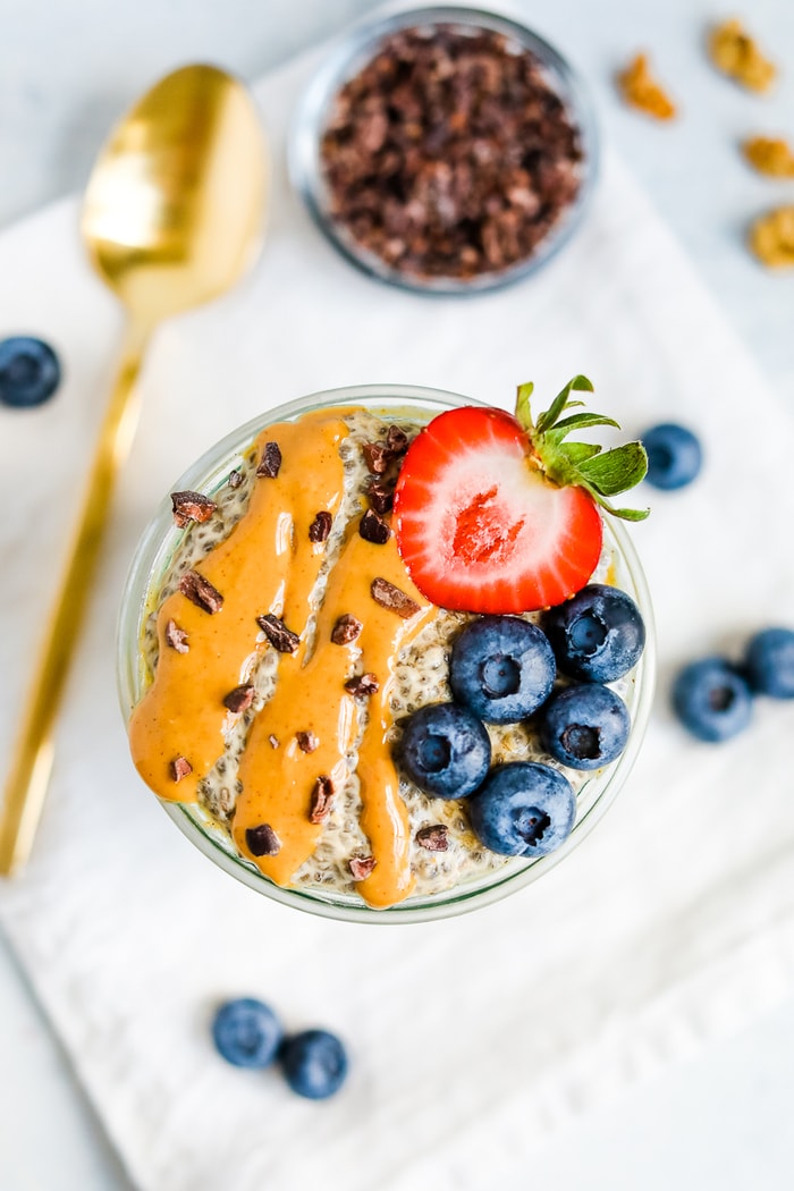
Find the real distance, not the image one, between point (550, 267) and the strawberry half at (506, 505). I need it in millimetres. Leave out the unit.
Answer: 90
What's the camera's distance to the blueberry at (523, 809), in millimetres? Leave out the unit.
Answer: 248
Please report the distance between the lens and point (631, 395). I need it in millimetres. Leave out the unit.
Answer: 328
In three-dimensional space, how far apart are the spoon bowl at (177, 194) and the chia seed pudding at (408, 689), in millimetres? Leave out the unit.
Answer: 119
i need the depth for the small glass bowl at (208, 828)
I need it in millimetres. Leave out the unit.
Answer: 275
